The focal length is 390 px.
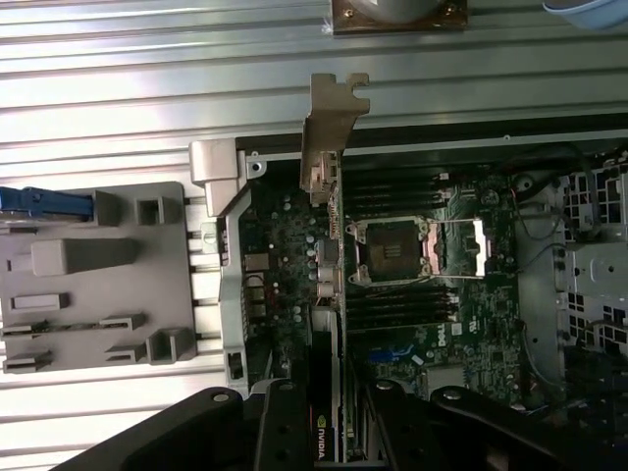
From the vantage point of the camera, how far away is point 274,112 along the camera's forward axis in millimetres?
449

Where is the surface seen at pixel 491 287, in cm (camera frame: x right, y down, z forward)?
(20.4, 5.5, 44.0)

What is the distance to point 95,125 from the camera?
17.53 inches

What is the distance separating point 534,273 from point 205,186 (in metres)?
0.39

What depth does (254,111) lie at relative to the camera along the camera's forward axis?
44.8 cm

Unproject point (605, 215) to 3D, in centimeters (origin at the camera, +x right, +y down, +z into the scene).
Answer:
(29.6, -2.5, 38.6)

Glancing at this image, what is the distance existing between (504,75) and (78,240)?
490 millimetres

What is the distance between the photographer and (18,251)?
43.8cm

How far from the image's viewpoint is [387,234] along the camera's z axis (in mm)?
433

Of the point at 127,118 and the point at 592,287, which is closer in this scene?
the point at 592,287

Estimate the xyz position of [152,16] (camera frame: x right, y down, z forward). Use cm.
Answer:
(-18.6, -26.0, 44.3)

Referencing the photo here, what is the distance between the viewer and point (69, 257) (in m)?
0.31

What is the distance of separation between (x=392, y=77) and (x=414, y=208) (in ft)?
0.52

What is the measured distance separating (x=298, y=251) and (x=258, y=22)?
0.892ft

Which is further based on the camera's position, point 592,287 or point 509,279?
point 509,279

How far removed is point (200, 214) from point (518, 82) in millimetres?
408

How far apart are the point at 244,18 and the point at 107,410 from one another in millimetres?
489

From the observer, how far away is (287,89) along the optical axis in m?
0.45

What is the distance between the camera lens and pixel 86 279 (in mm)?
442

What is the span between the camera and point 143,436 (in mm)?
83
